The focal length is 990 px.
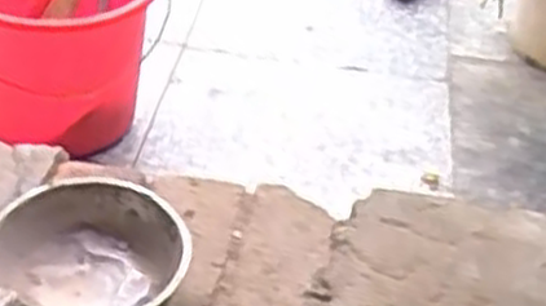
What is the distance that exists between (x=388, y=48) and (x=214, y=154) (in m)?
0.557

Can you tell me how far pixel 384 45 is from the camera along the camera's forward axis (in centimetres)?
207.1

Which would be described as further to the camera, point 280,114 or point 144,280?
point 280,114

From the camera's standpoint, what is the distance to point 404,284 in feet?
3.774

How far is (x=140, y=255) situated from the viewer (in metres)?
1.137

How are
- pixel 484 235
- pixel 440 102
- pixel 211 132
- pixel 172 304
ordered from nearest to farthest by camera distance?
pixel 172 304
pixel 484 235
pixel 211 132
pixel 440 102

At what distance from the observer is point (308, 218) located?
1237 mm

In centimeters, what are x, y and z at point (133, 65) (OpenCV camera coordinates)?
(-21.5, -13.7, 154.2)

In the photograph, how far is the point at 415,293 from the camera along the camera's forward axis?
1132mm

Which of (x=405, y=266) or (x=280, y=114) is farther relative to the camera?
(x=280, y=114)

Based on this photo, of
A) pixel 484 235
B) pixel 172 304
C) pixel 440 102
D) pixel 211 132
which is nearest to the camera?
pixel 172 304

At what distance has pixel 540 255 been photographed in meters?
1.204

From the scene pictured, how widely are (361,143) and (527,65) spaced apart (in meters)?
0.515

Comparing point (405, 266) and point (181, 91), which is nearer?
point (405, 266)

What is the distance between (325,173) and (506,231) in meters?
0.490

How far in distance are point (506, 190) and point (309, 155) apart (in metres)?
0.340

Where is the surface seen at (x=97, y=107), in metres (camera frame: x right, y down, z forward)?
(-0.269, -0.071, 1.539)

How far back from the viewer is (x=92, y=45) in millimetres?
1502

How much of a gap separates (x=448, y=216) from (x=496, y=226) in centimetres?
6.0

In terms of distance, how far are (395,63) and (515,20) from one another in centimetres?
37.2

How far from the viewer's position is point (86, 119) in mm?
1544

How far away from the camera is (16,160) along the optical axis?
1264 millimetres

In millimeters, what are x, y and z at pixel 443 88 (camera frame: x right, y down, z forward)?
(336, -127, 1931)
